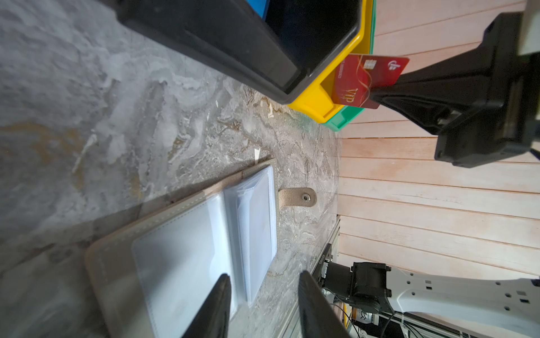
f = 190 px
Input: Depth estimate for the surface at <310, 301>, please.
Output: About 7 cm from the camera.
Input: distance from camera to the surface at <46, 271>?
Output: Somewhere near 6 cm.
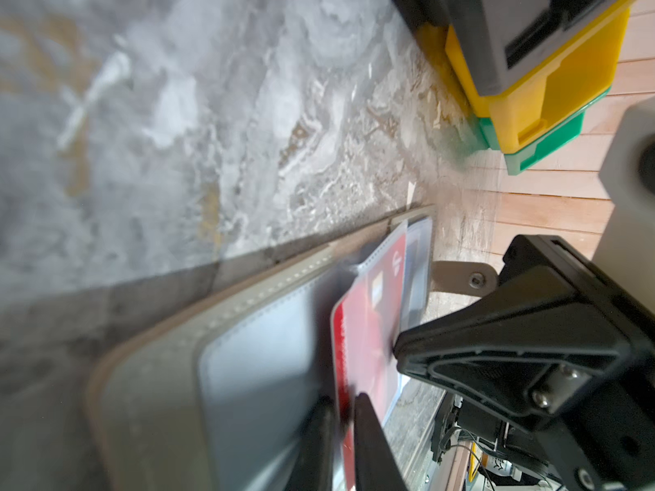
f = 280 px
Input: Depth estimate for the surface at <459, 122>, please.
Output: About 19 cm from the camera.
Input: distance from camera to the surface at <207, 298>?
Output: Somewhere near 6 cm.
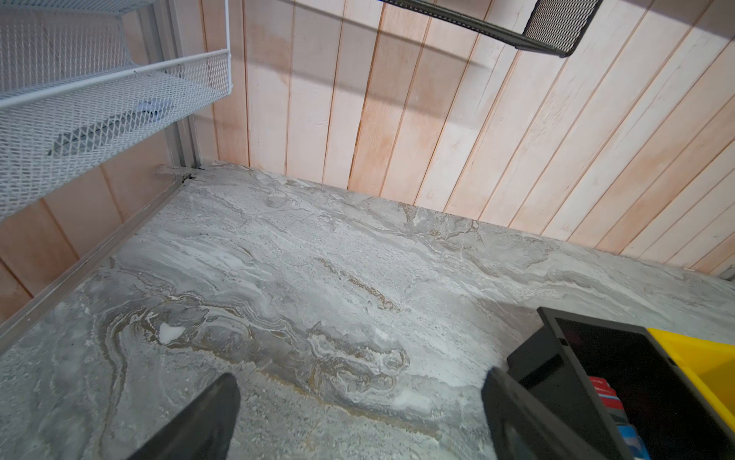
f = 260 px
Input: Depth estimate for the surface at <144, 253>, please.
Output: About 29 cm from the camera.
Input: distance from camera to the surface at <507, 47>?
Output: Somewhere near 37 cm.
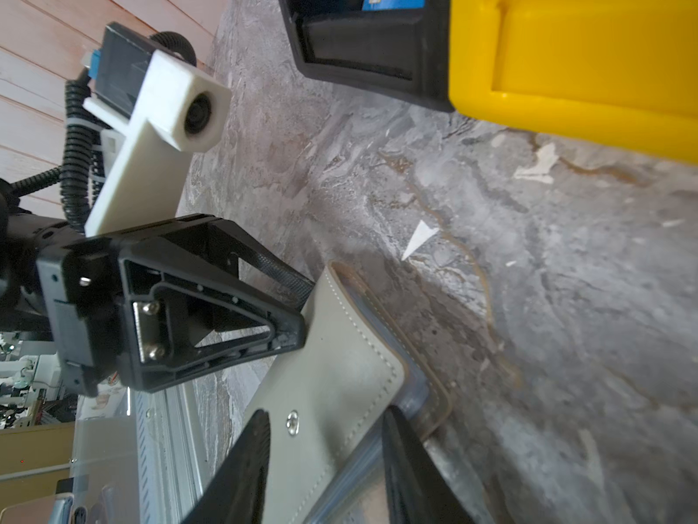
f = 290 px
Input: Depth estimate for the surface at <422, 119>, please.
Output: About 15 cm from the camera.
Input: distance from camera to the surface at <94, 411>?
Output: Somewhere near 53 cm.
